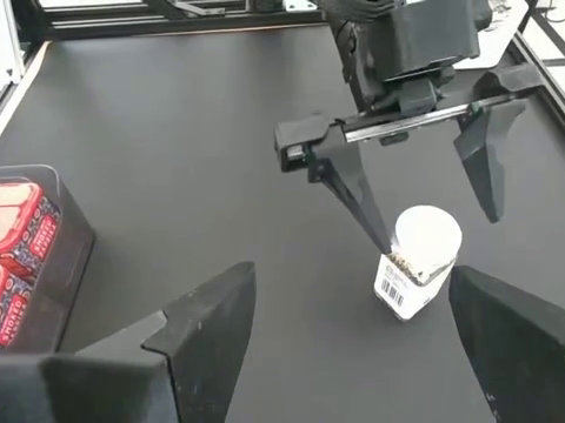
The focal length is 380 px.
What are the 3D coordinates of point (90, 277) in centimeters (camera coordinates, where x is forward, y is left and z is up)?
(38.1, 18.1, -6.3)

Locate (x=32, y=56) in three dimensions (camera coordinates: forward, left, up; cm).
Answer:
(62.4, 38.0, 23.7)

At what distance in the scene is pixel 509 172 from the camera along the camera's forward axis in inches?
16.09

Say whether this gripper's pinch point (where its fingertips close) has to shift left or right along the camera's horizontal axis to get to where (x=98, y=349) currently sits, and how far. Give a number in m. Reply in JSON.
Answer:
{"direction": "left", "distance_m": 0.052}

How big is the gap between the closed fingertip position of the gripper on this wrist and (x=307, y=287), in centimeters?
24.9

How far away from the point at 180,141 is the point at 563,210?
439 mm

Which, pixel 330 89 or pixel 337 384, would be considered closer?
pixel 337 384

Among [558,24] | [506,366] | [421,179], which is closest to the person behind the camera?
[506,366]

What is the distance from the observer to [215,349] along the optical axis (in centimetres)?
8.0

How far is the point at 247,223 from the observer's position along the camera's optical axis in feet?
1.314

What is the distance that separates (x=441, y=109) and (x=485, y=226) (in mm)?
175

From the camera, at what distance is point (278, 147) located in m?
0.227

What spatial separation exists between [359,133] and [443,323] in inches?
7.35

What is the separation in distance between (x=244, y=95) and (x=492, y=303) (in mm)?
493

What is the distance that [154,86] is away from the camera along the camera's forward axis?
558mm

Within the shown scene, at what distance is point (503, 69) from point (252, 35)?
0.469 meters

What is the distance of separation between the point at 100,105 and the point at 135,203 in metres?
0.195

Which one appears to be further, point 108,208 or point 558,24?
point 558,24

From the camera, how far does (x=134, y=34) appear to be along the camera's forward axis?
0.649 metres

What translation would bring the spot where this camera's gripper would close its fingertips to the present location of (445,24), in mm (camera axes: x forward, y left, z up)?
(81, -62, 115)

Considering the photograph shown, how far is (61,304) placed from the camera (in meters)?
0.346

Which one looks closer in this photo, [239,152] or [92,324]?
[92,324]

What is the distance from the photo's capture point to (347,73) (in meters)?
0.267

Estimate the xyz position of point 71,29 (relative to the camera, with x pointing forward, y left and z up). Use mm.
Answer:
(645, 335, 290)

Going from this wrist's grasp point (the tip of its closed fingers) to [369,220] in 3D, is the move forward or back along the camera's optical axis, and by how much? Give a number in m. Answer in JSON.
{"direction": "forward", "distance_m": 0.130}

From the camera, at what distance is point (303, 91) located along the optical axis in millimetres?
525

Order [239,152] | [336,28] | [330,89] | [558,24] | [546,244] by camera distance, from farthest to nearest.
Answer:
[558,24] > [330,89] > [239,152] > [546,244] > [336,28]
